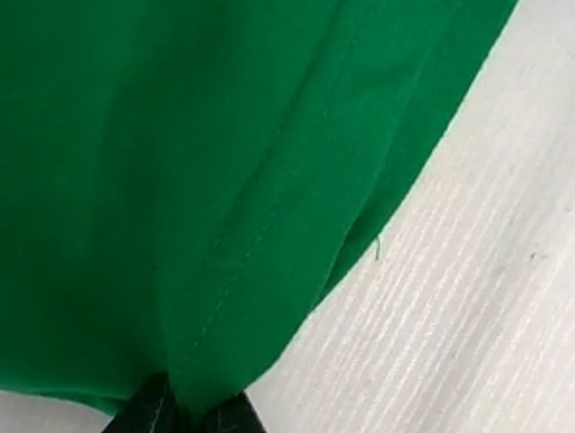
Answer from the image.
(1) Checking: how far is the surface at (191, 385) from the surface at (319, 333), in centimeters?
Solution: 4.2 cm
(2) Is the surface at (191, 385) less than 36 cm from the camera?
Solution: yes
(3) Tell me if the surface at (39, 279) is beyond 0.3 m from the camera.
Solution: no
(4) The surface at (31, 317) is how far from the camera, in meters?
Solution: 0.153 m
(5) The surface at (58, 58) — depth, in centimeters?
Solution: 14.7 cm
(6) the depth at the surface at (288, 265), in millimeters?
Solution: 163 mm
